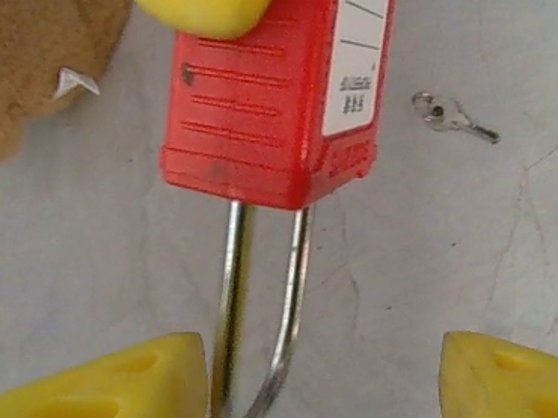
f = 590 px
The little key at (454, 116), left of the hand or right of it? Right.
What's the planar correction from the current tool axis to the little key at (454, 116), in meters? Right 0.06 meters, down 0.03 meters.
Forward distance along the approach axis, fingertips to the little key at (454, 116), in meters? About 0.17 meters.
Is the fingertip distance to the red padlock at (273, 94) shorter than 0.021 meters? No.
